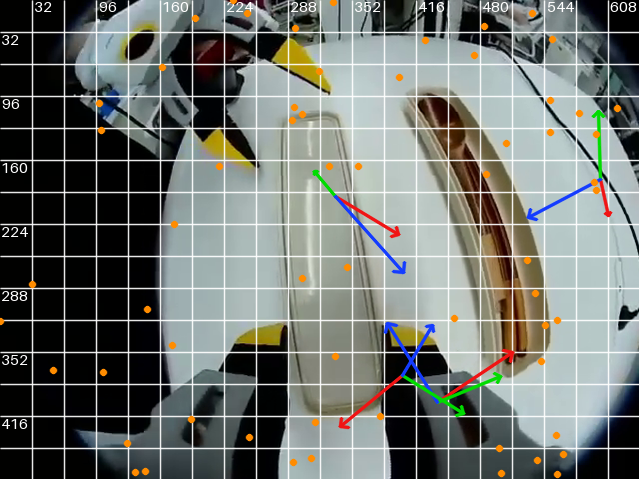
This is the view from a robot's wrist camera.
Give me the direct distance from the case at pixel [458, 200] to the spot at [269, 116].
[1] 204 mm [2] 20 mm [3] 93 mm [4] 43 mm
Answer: [1]
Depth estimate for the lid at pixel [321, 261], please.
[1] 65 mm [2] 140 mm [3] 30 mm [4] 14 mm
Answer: [2]
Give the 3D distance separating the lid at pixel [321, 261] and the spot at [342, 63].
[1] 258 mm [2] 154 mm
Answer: [1]
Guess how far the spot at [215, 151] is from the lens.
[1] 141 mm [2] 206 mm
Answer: [1]
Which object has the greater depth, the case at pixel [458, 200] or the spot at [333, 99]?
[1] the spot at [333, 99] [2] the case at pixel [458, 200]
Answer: [1]
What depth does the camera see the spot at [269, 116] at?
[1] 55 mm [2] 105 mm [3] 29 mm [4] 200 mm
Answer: [4]
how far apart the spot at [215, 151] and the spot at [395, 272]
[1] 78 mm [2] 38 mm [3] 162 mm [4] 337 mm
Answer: [3]
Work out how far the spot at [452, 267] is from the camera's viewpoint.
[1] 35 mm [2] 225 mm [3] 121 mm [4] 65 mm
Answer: [3]
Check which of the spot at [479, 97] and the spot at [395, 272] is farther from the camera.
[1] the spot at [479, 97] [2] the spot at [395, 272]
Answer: [1]
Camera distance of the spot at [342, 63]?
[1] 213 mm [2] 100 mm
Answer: [1]
